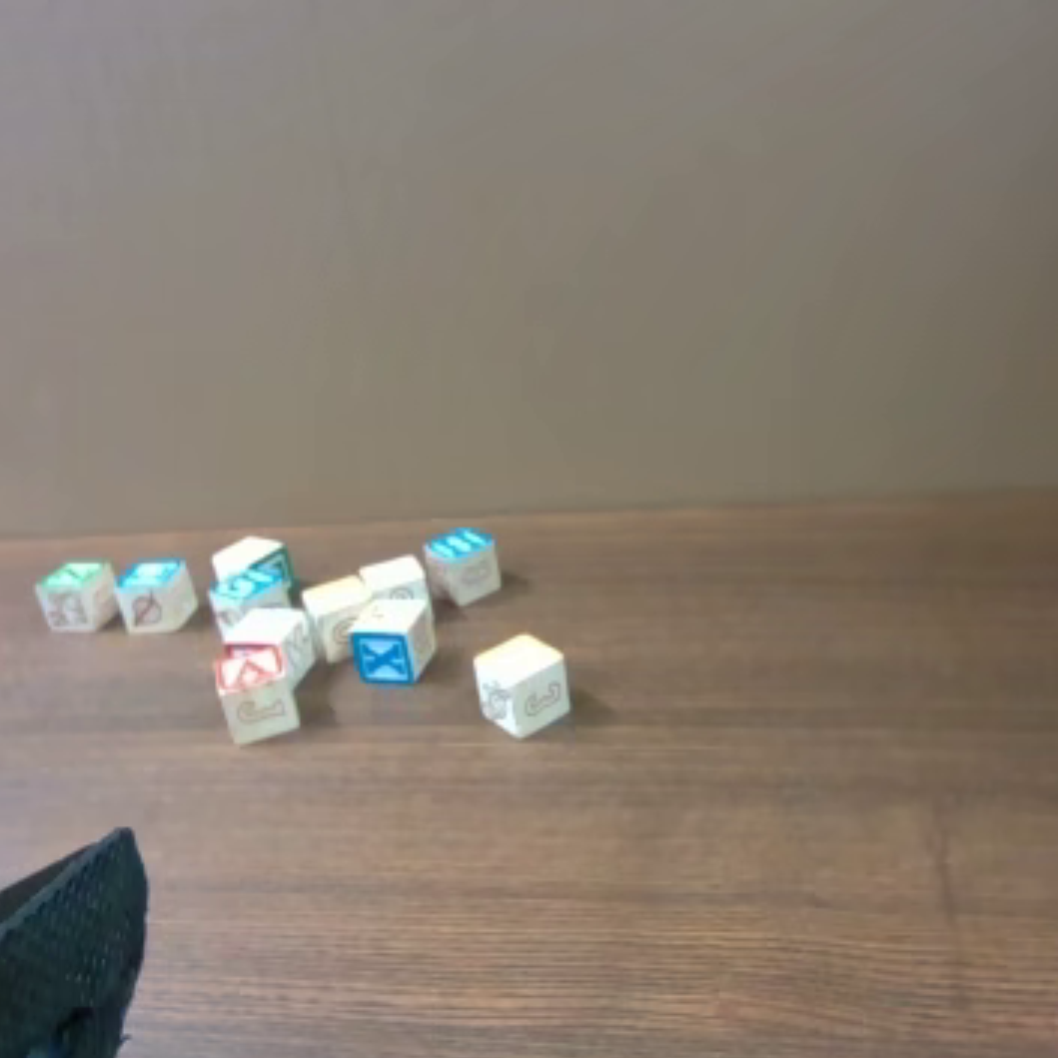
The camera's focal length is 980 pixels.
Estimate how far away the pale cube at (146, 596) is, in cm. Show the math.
True size ≈ 3.9 cm
Opposite edges: (118, 600), (192, 592)
Apparent size = √((192 − 118)² + (600 − 592)²) = 74 px
Depth = focal length × true size / apparent size = 980 × 3.9 / 74 = 51.6 cm
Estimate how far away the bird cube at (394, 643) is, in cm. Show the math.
True size ≈ 4.0 cm
Opposite edges: (394, 600), (394, 684)
Apparent size = 684 − 600 = 84 px
Depth = focal length × true size / apparent size = 980 × 4.0 / 84 = 46.7 cm
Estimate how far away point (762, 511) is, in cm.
61.4
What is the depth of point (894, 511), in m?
0.596
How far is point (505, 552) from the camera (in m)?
0.591
